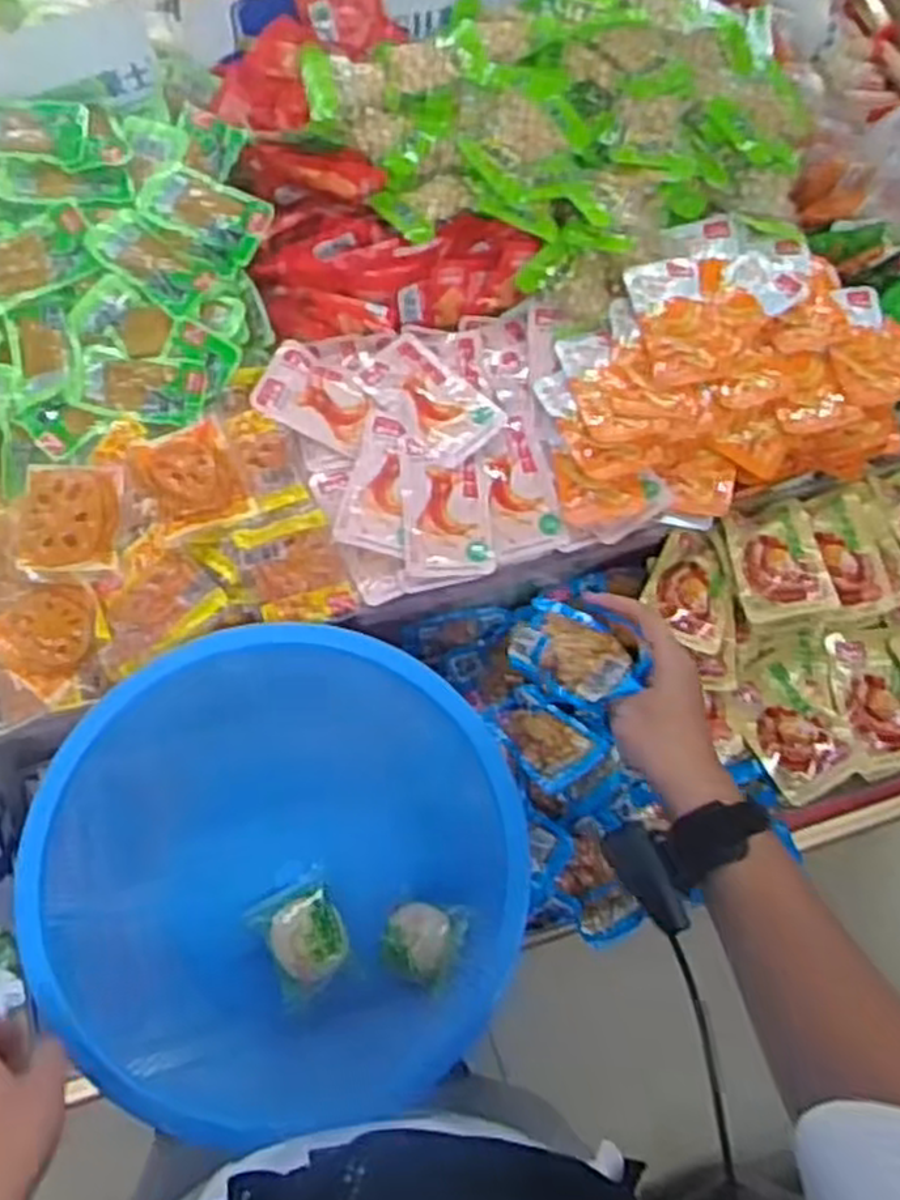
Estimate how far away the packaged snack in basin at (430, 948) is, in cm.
74.1
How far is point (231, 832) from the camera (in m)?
0.681
